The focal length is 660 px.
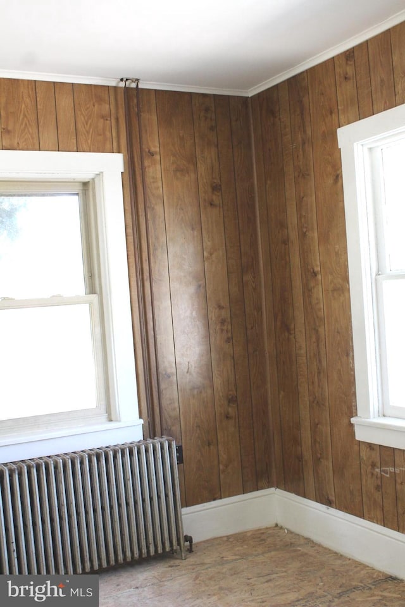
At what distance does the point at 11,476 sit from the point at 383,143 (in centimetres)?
250

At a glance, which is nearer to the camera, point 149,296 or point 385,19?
point 385,19

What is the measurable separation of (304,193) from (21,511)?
230 cm

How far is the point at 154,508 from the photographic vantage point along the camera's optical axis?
12.0 feet

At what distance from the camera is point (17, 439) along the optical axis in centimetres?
350

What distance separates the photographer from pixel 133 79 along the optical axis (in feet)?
12.5

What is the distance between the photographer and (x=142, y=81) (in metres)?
3.87

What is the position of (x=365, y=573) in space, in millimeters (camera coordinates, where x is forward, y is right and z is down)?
(3361, 826, 1368)

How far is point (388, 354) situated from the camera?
11.2 ft

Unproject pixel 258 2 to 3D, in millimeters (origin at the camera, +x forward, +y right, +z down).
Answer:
(2912, 246, -1321)

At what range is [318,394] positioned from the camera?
381cm

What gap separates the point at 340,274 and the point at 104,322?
137 centimetres

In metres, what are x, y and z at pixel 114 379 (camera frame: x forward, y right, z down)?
(3.79, -0.50, 0.44)

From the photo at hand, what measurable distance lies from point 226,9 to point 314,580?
277 centimetres

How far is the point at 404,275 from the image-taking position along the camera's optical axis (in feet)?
10.8

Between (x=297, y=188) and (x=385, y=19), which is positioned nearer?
(x=385, y=19)

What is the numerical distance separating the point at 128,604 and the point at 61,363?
4.33 feet

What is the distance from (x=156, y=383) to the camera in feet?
12.8

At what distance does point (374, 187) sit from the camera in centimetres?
345

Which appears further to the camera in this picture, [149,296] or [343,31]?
[149,296]

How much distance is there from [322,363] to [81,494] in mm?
1495
